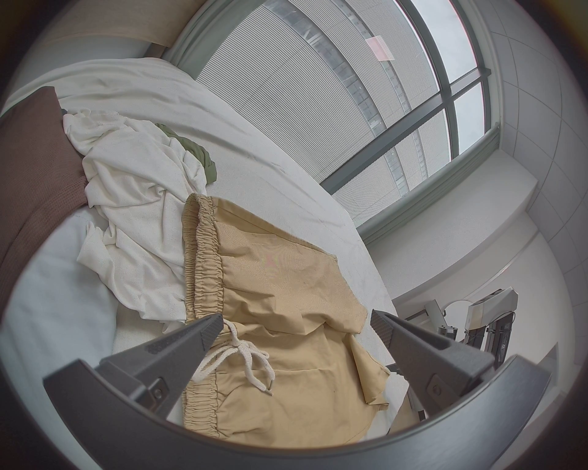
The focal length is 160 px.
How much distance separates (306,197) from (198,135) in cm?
47.8

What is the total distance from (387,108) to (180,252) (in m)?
1.645

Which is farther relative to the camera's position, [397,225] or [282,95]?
[397,225]

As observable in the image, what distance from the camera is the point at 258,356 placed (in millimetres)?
148

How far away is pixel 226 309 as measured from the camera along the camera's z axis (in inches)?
5.75

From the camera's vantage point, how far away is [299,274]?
33.3cm

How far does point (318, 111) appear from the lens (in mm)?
971

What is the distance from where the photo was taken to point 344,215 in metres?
1.295

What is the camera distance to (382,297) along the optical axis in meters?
0.791

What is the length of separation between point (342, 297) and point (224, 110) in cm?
87.9

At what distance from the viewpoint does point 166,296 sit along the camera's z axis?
0.112m

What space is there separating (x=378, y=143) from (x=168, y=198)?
1551 millimetres

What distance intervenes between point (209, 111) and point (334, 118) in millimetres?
955

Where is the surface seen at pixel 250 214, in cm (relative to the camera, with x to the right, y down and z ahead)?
(-7.3, -3.6, 26.4)

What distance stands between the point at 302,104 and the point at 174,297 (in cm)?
127.1

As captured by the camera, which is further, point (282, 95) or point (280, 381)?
point (282, 95)

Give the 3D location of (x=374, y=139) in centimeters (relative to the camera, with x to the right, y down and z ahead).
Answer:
(72.8, -85.9, 120.1)

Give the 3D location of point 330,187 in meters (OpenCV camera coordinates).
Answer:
(0.340, -0.440, 1.402)

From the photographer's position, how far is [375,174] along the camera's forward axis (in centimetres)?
136.3

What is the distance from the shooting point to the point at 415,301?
186.0 centimetres

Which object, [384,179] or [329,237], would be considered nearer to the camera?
[329,237]

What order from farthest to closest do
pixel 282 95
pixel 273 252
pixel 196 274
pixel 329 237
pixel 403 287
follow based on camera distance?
pixel 403 287
pixel 282 95
pixel 329 237
pixel 273 252
pixel 196 274

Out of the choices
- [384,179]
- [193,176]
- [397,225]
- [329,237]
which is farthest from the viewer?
[397,225]
